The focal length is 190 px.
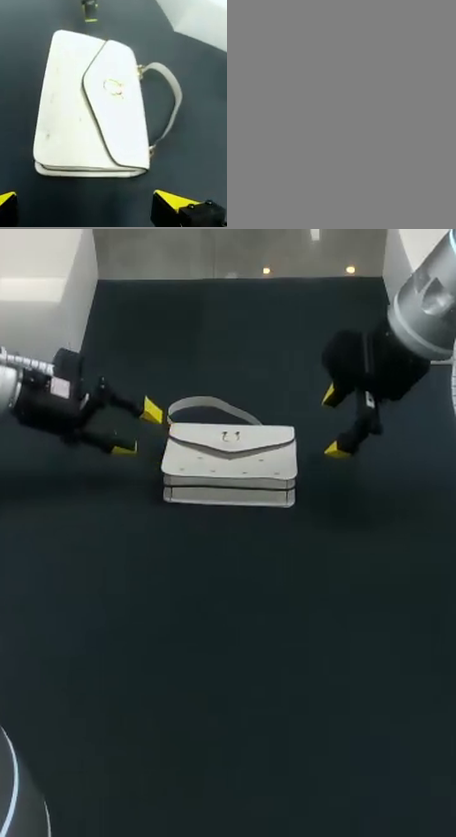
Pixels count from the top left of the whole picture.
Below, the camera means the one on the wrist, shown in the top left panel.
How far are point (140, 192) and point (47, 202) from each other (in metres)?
0.12

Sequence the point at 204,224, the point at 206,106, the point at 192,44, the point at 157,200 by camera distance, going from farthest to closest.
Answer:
the point at 192,44
the point at 206,106
the point at 157,200
the point at 204,224

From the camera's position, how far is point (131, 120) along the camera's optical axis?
8.64 inches

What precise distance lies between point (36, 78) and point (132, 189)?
0.22m

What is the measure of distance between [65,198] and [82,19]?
37.1 cm

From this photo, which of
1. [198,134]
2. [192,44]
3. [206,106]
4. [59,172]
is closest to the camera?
[59,172]

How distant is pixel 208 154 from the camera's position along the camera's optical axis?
1.015 ft

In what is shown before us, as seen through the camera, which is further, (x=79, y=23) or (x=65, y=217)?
(x=79, y=23)

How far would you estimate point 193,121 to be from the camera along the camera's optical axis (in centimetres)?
33.2

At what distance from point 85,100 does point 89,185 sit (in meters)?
0.11

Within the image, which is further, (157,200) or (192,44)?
(192,44)

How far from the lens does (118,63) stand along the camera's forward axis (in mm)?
260

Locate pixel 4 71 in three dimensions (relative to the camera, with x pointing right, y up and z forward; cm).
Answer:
(-17.6, 7.3, 26.4)

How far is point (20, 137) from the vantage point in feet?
0.74

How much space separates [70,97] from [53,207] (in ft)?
0.44

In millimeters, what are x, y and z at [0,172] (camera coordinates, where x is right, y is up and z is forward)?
(-139, -73, 194)

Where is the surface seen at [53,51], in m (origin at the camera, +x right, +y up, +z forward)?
(-0.079, 0.085, 0.236)

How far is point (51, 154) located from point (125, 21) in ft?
1.27

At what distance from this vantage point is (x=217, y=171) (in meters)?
0.30

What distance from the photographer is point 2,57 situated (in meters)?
0.28

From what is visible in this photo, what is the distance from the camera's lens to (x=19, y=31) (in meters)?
0.32

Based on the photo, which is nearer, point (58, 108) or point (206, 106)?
point (58, 108)

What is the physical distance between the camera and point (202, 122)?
34.1cm
